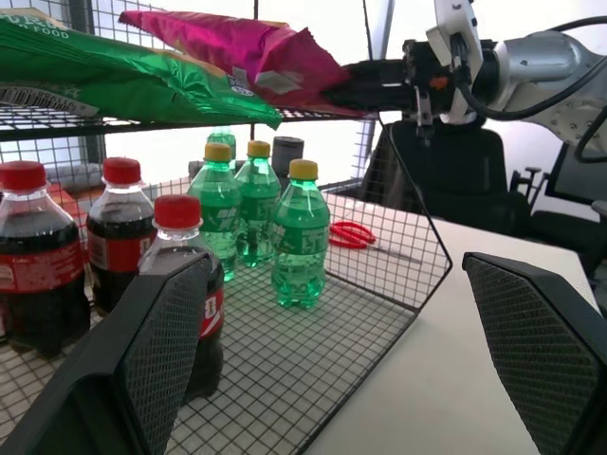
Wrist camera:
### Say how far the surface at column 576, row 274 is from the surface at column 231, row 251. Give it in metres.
Approximately 0.54 m

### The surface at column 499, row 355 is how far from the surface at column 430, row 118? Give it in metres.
Approximately 0.27 m

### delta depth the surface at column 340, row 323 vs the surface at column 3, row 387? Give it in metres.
Approximately 0.12 m

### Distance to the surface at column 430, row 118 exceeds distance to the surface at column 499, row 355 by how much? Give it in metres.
Approximately 0.23 m

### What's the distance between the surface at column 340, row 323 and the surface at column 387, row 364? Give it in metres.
Approximately 0.07 m

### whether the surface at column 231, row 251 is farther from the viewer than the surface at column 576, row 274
No

